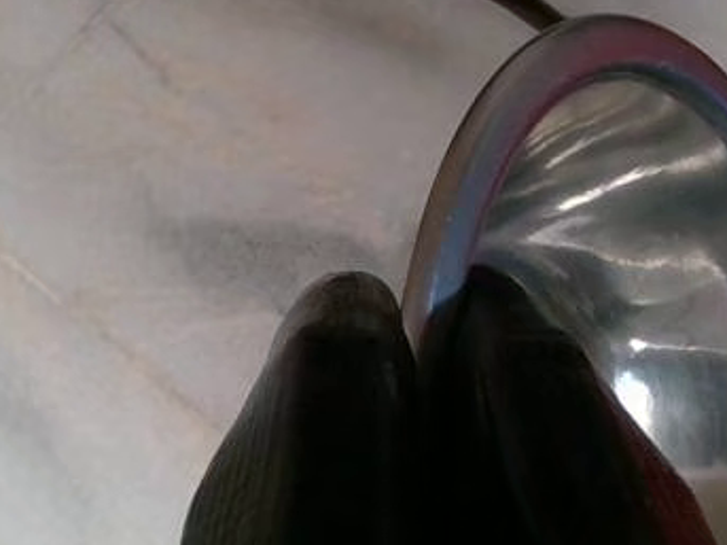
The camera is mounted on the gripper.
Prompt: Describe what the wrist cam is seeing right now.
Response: Two black gripper fingers are at the rim of a shiny metal bowl, with one finger on each side of the rim. The bowl is on the right and runs out of frame. The surface behind is pale and marble-like with grey and tan veining.

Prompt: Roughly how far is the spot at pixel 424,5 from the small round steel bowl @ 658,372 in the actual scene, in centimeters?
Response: about 60.6 centimetres

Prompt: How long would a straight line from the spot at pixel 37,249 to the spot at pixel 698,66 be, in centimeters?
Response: about 59.6 centimetres

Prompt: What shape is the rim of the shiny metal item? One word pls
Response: Round

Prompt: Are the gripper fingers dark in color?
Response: Yes, the gripper fingers are black.

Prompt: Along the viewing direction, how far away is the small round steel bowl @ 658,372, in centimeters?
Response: about 17.6 centimetres

